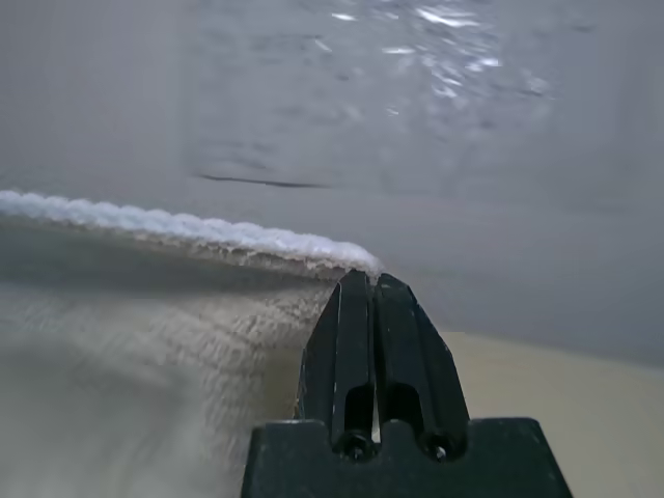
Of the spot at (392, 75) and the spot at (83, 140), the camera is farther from the spot at (83, 140).
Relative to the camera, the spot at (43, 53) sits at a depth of 1.59m.
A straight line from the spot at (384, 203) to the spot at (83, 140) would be 1.23m long.
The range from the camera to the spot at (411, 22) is 1.23m.
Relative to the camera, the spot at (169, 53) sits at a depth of 1.45m.
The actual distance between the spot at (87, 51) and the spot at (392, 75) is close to 1.17m.
